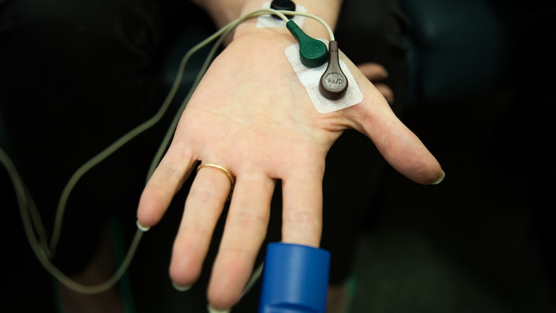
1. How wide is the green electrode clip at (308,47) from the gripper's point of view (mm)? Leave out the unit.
14
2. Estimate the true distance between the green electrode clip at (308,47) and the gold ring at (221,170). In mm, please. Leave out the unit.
89
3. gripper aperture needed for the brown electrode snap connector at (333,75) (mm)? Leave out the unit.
13
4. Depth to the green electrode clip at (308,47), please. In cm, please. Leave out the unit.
32.9
